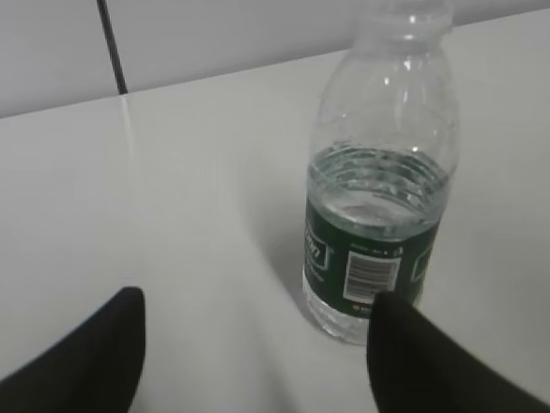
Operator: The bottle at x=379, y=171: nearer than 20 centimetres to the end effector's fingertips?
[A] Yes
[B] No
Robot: [A]
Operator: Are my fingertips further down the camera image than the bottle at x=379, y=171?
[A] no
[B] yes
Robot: [B]
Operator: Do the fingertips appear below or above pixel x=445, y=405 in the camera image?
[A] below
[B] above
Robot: [B]
